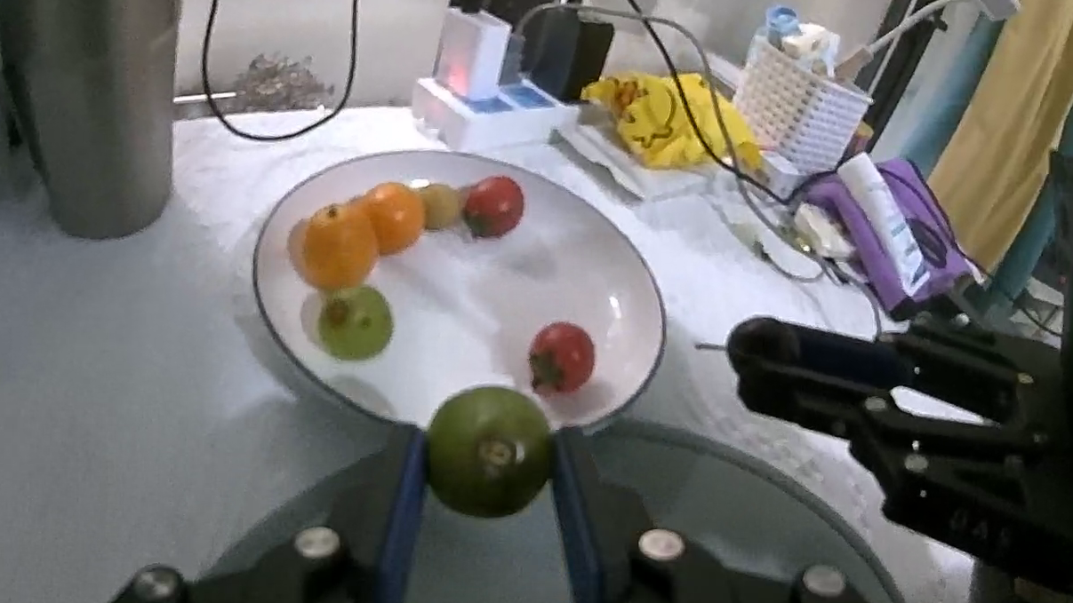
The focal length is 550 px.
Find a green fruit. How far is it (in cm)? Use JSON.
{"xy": [489, 464], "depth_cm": 11.2}
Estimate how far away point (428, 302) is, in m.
0.240
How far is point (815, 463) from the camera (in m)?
0.226
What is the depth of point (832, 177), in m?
0.405
